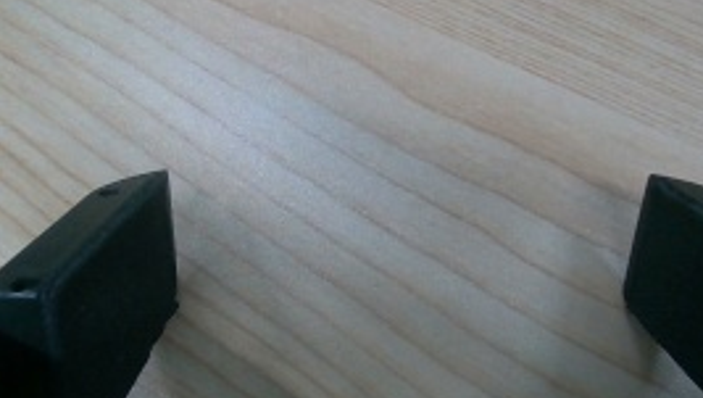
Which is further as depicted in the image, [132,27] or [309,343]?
[132,27]

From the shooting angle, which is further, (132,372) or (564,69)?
(564,69)

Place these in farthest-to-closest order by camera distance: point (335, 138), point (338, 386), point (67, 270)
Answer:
point (335, 138), point (338, 386), point (67, 270)

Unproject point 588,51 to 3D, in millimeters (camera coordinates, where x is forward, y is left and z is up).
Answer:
(127, -53, 33)

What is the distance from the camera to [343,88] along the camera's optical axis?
0.399ft

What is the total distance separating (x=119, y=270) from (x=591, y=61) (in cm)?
10.5

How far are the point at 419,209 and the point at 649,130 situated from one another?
52 millimetres

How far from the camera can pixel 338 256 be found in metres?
0.105

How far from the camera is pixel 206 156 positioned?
0.114m

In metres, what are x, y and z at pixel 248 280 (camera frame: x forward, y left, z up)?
(0.103, 0.018, -0.015)

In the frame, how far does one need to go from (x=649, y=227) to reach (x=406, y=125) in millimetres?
50

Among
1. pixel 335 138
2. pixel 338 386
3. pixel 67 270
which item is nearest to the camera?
pixel 67 270

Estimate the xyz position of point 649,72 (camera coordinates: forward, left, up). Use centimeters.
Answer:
(12.4, -6.5, 2.8)

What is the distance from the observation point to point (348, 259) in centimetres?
10.5

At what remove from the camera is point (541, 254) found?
0.106 metres

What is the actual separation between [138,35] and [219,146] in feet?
0.117

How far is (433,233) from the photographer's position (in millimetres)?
108

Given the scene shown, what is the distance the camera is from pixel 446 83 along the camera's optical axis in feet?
0.401

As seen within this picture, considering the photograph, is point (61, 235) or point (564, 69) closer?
point (61, 235)

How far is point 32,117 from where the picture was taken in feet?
0.385

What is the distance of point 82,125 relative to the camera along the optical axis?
11.7 centimetres

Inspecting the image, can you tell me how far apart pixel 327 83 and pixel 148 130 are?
0.039 meters
